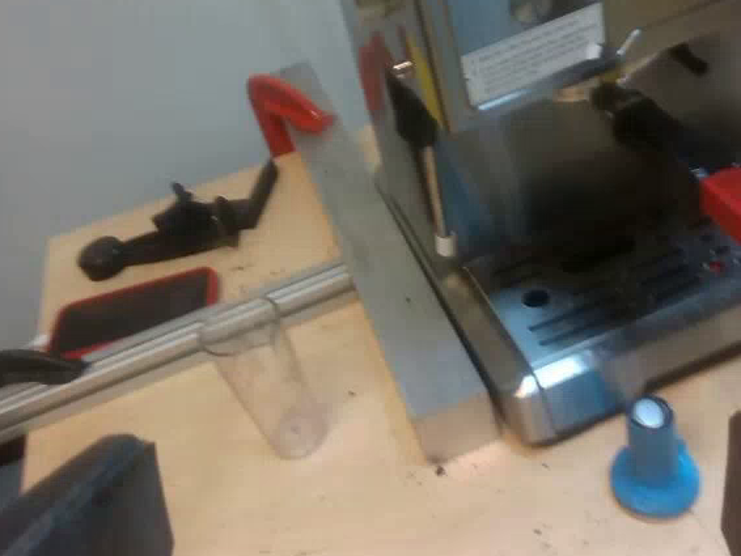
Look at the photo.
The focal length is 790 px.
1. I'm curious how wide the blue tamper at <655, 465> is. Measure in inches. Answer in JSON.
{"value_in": 1.7}
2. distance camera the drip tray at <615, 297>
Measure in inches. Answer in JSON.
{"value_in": 20.2}
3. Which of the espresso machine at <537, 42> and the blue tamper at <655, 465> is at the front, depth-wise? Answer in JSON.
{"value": "espresso machine"}
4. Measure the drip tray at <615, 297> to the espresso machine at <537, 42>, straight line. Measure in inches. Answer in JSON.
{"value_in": 8.1}
